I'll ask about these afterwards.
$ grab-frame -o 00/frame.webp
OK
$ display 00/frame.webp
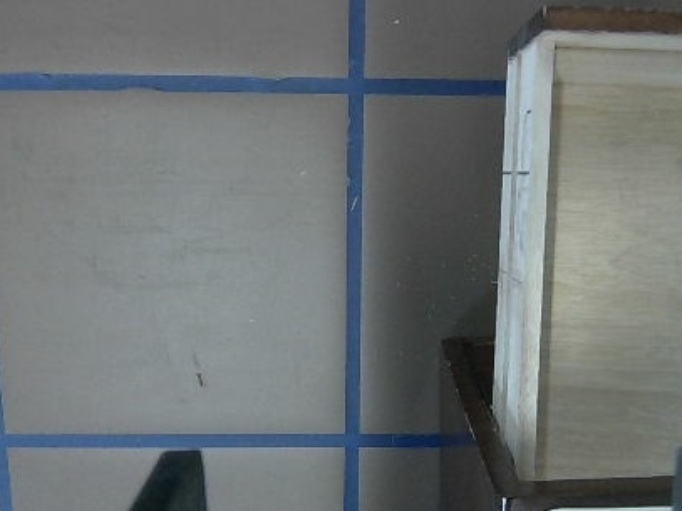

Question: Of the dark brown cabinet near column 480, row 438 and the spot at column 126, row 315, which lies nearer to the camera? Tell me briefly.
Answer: The dark brown cabinet near column 480, row 438.

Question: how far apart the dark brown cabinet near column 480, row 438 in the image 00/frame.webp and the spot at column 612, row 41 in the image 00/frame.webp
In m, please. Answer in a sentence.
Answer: They're about 0.190 m apart.

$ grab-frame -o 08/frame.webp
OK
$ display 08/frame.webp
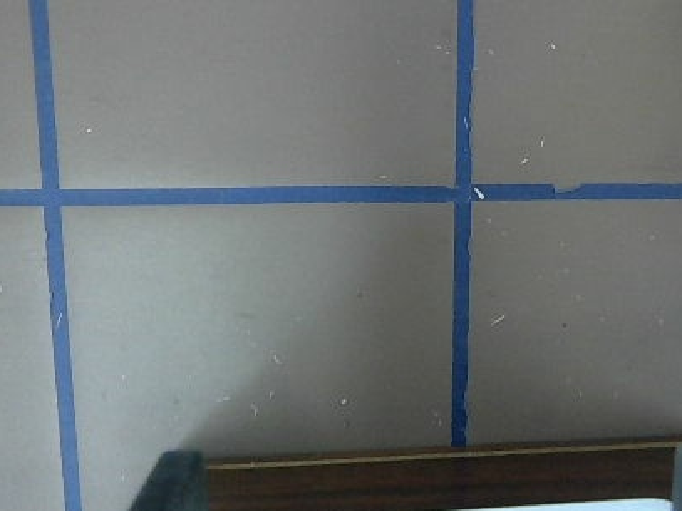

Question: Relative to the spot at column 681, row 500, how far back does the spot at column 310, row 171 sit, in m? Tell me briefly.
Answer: Something like 0.324 m.

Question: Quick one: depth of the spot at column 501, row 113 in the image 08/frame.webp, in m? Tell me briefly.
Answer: 0.452 m, roughly.

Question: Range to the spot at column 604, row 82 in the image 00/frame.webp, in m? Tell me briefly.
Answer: Maybe 0.373 m.

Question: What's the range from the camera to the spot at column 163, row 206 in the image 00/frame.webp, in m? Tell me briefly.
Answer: 0.504 m.

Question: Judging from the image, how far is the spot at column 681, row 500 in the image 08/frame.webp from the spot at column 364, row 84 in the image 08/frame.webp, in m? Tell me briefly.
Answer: Looks like 0.350 m.

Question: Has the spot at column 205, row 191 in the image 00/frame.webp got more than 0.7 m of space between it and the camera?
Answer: nope

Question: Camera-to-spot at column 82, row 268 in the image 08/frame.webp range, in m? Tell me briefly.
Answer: Around 0.469 m.

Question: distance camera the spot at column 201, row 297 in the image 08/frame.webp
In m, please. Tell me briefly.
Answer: Looks like 0.471 m.

